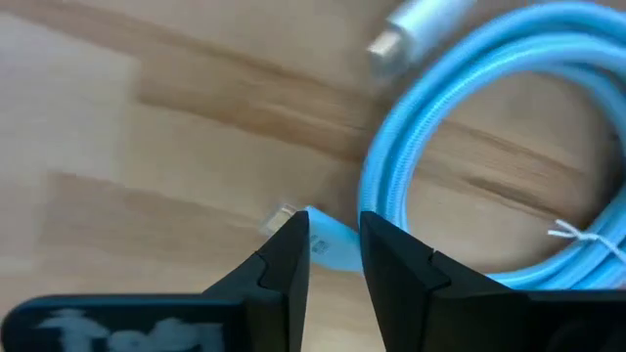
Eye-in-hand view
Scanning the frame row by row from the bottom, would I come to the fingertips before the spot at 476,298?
Nope.
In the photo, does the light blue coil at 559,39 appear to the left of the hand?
nope
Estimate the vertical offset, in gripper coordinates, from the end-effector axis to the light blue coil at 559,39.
Up 6.1 cm.
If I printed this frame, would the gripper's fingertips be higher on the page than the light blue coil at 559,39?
Nope.
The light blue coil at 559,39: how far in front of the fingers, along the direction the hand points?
2.1 cm.
